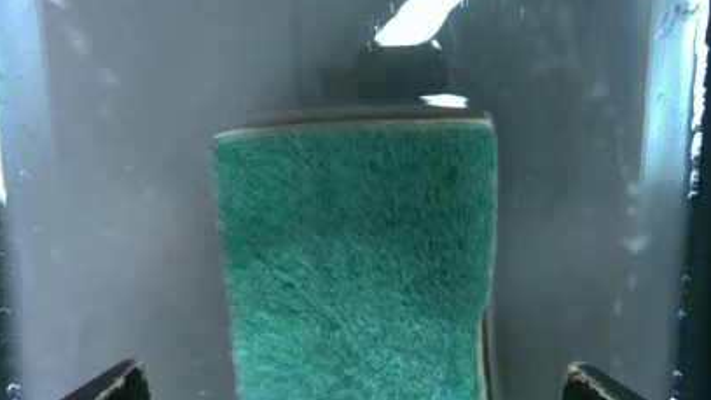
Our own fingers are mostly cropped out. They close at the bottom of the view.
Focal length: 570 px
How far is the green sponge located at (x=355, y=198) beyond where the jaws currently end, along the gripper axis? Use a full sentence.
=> In the gripper's forward direction, the gap from the tips to the green sponge located at (x=355, y=198) measures 1.0 in.
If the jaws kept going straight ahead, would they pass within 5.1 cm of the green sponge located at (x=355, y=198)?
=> Yes
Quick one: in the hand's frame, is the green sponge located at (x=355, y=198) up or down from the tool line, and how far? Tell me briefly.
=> Go 0.9 in up.
